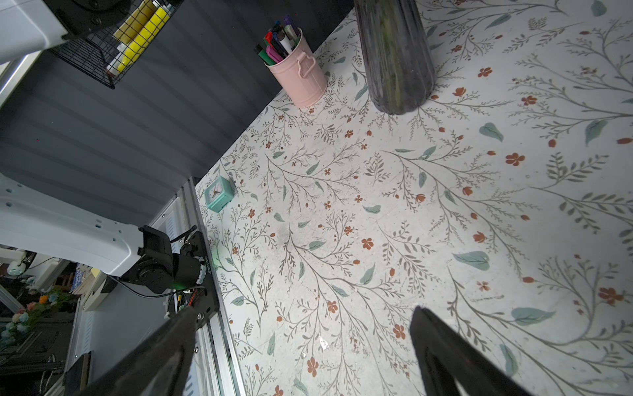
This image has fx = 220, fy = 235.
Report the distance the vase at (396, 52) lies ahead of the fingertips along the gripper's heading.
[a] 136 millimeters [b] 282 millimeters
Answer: b
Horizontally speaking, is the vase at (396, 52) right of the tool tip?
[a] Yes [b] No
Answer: a
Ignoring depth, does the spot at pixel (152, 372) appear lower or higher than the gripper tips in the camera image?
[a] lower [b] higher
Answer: a
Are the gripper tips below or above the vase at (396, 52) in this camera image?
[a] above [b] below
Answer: b
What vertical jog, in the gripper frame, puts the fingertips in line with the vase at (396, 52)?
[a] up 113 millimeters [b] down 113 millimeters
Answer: a
